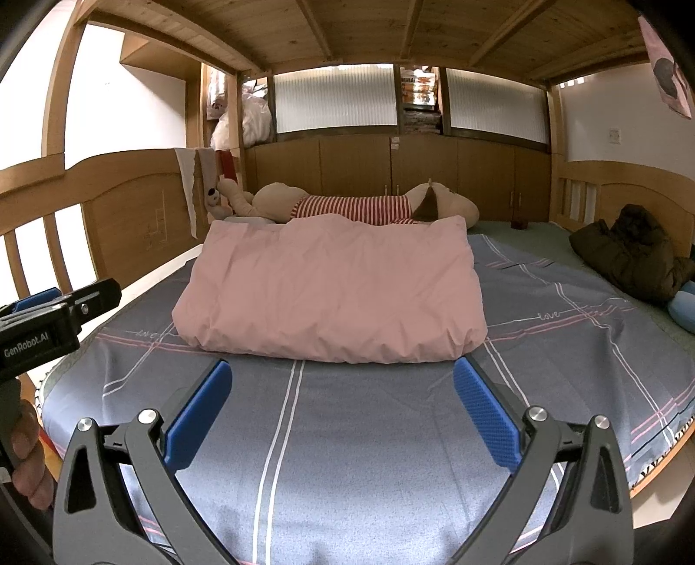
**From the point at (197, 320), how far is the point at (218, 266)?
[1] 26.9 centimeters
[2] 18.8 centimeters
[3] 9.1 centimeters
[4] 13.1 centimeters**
[4] 13.1 centimeters

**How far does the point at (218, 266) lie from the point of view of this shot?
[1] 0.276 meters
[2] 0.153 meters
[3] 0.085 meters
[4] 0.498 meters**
[4] 0.498 meters

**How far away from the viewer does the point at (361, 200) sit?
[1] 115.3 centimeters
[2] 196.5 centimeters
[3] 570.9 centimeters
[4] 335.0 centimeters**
[1] 115.3 centimeters

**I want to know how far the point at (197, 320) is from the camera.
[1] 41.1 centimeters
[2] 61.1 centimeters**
[1] 41.1 centimeters

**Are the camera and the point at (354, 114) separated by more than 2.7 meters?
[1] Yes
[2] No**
[2] No

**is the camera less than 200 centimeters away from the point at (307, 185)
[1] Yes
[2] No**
[1] Yes

